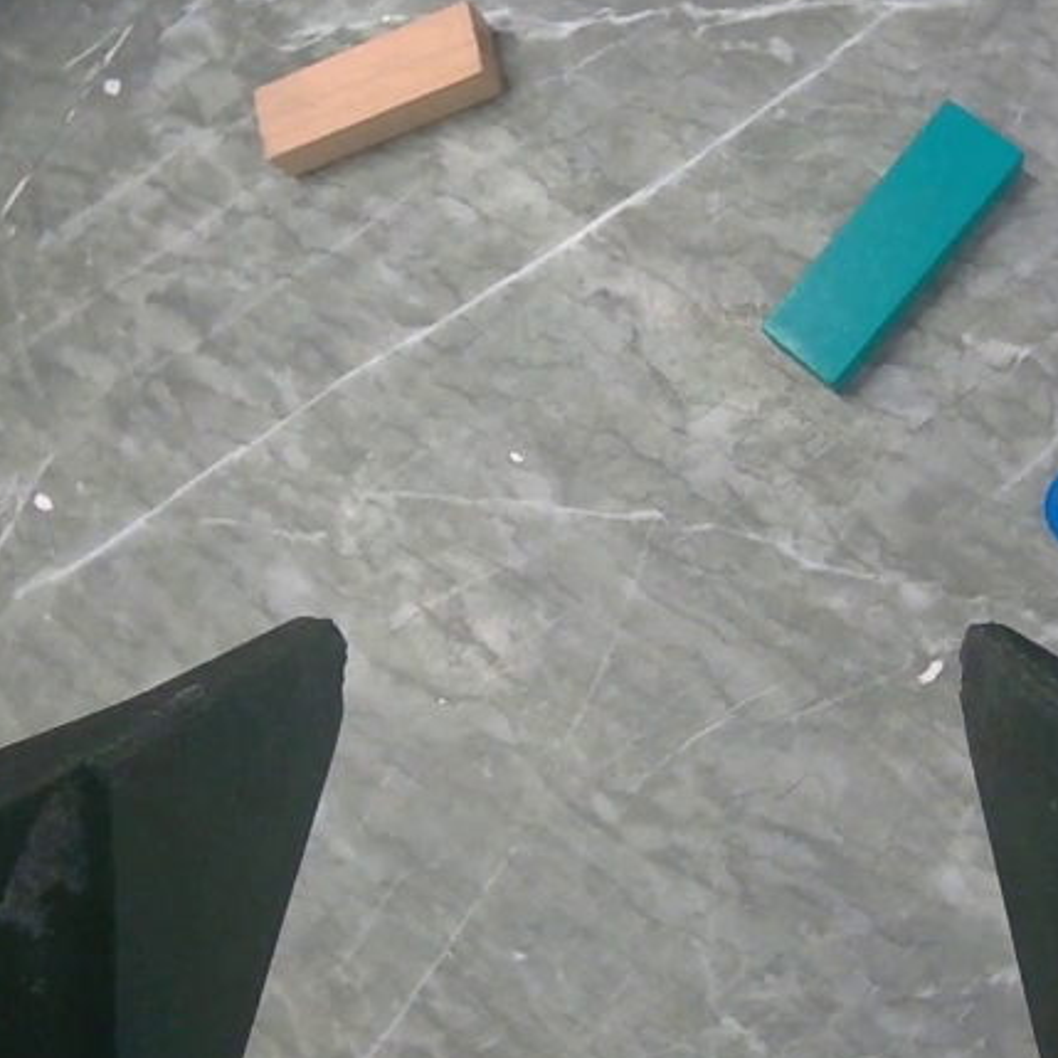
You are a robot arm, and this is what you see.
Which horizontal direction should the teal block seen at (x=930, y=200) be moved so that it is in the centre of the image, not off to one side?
left
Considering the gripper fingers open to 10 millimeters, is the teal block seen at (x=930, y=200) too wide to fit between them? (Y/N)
Y
